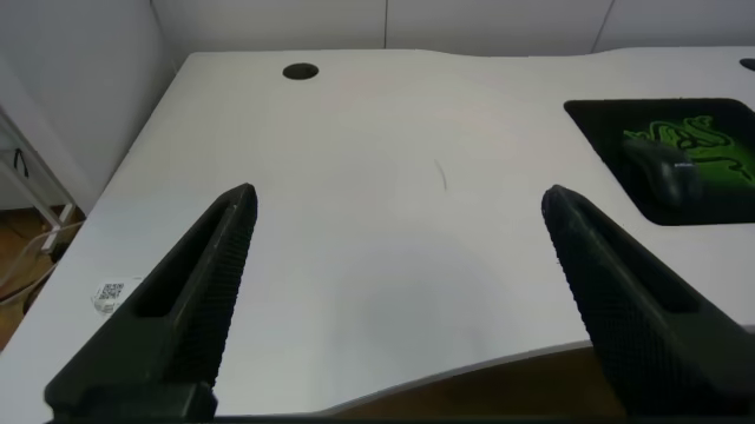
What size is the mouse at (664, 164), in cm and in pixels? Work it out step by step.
True span ≈ 8.8 cm
Edge pixels: (646, 140), (692, 203)
Span in pixels = √((692 - 646)² + (203 - 140)²) = 78 px
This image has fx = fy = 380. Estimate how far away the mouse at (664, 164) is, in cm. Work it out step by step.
Depth = focal length · true span / span in pixels = 380 · 8.8 / 78 = 42.9 cm
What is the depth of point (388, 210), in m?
0.41
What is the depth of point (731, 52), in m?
0.70
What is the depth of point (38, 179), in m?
1.23
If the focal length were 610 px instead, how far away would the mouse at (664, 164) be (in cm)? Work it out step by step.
Depth = focal length · true span / span in pixels = 610 · 8.8 / 78 = 68.8 cm
